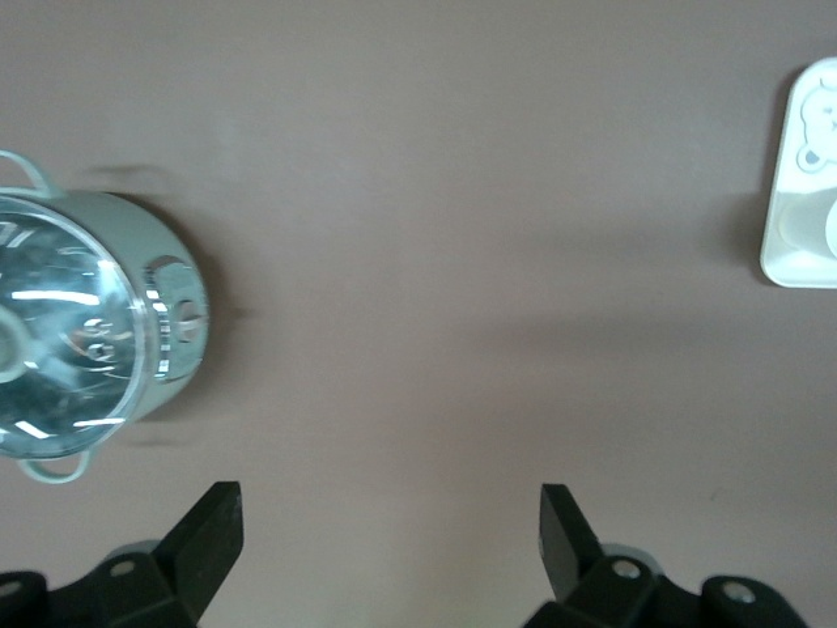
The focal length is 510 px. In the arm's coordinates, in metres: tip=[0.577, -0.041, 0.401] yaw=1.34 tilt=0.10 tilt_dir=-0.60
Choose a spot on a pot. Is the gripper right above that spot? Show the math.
Pot: at (92, 327)
Spot straight below the gripper: (427, 308)
Gap right in the image ≈ -0.319 m
Gap up in the image ≈ 0.002 m
Image right, in the arm's axes = (cos(yaw), sin(yaw)) = (cos(1.34), sin(1.34)) = (0.229, 0.973)
Image up, in the arm's axes = (-sin(yaw), cos(yaw)) = (-0.973, 0.229)
Move = gap right × image right + gap up × image up = -0.319 × (0.229, 0.973) + 0.002 × (-0.973, 0.229) = (-0.075, -0.310) m
Goal = tip + move = (0.577, -0.041) + (-0.075, -0.310) = (0.502, -0.351) m
Distance to move = √((-0.075)² + (-0.310)²) = 0.319 m
Lined up (within 0.02 m)? 0.319 ≥ 0.02, so no
